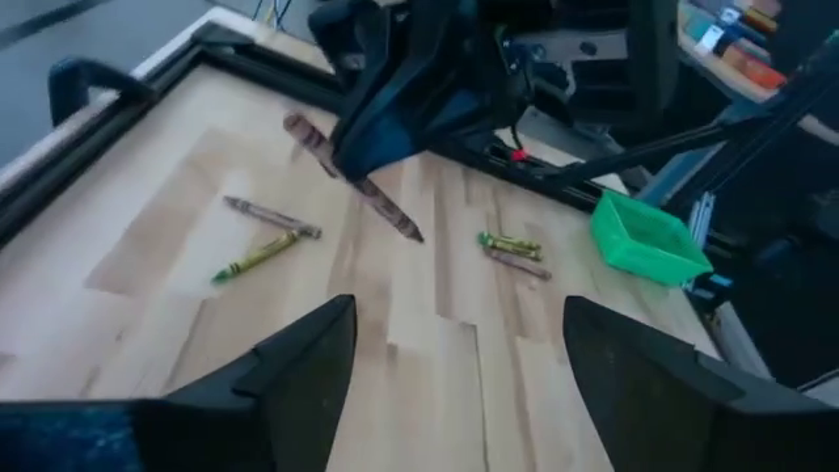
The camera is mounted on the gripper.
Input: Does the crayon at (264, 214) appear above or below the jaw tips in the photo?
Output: Above
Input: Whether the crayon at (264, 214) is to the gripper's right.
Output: No
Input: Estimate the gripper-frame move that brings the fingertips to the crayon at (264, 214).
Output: 6.2 inches to the left, 2.2 inches down, 11.0 inches forward
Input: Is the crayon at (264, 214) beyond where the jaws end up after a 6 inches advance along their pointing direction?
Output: Yes
